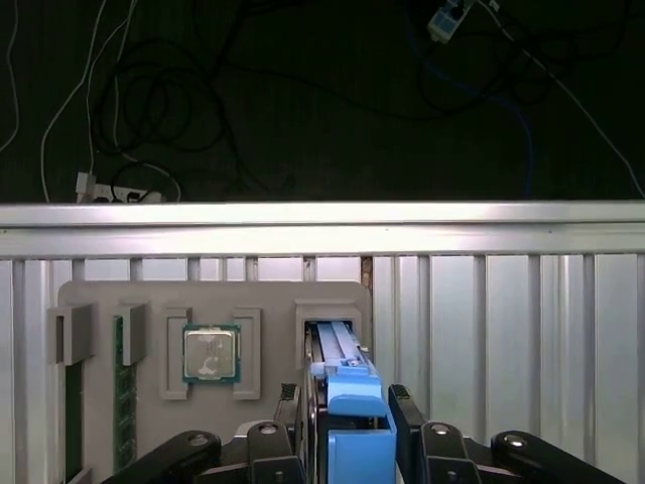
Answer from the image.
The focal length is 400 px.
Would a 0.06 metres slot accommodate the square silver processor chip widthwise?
yes

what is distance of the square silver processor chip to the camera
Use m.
0.253 metres

